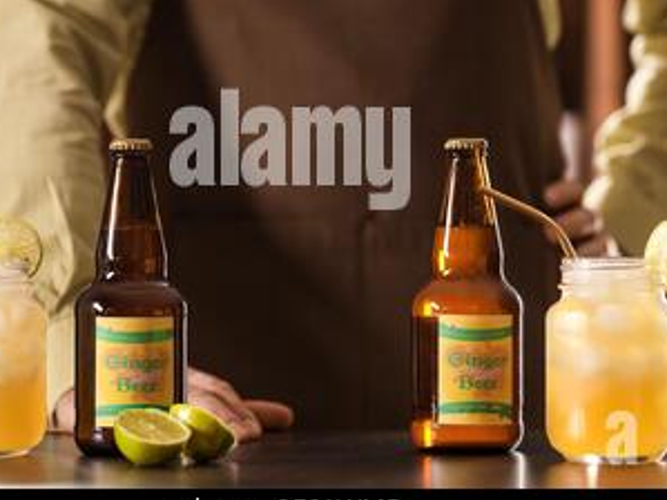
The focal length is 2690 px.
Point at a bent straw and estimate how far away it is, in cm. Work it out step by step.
Position in the image: (536, 217)
Opposite edges: (485, 186), (576, 255)
Span in pixels = √((576 − 485)² + (255 − 186)²) = 114 px
Physical span ≈ 7.4 cm
Depth = focal length × physical span ÷ span in pixels = 2690 × 7.4 ÷ 114 = 174.6 cm
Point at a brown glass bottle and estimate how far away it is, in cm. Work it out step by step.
Position in the image: (128, 309)
Opposite edges: (117, 454), (139, 139)
Span in pixels = √((139 − 117)² + (454 − 139)²) = 316 px
Physical span ≈ 20.4 cm
Depth = focal length × physical span ÷ span in pixels = 2690 × 20.4 ÷ 316 = 173.7 cm
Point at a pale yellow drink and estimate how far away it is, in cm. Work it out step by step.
Position in the image: (612, 364)
Opposite edges: (610, 260), (616, 463)
Span in pixels = √((616 − 610)² + (463 − 260)²) = 203 px
Physical span ≈ 12.8 cm
Depth = focal length × physical span ÷ span in pixels = 2690 × 12.8 ÷ 203 = 169.6 cm
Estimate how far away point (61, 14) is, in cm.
213.5
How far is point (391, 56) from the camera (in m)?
2.203
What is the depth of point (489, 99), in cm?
221.8
